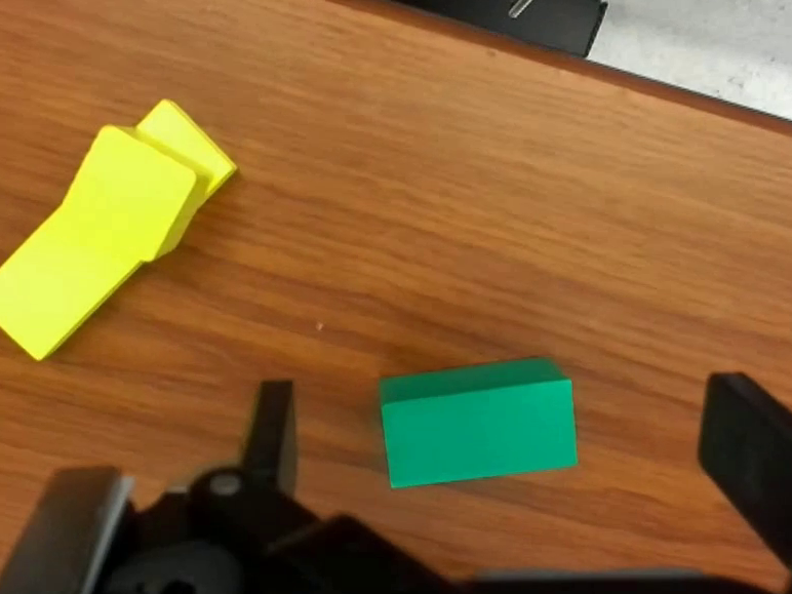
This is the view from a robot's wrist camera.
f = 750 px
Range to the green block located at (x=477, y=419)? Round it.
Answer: 9 in.
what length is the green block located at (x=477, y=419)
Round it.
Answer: 2 in.
